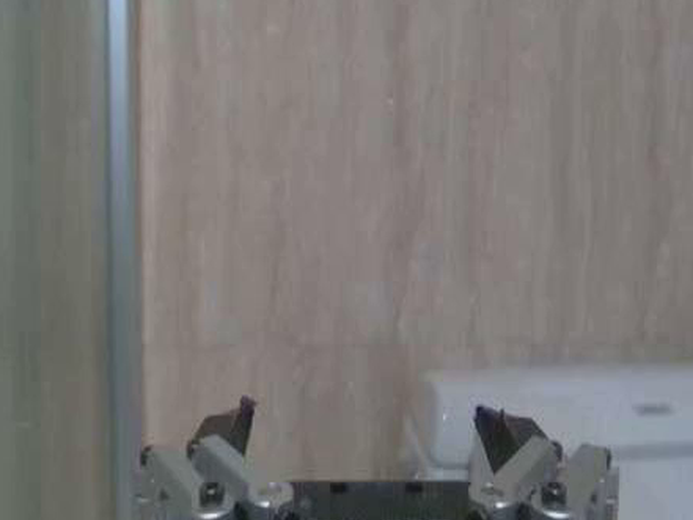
**Question:** Less than 20 inches between the lens and pixel (561,255)?
A: No B: Yes
**Answer:** A

**Question:** Less than 20 inches between the lens and pixel (638,305)?
A: No B: Yes
**Answer:** A

**Question:** Less than 20 inches between the lens and pixel (189,208)?
A: Yes B: No
**Answer:** B

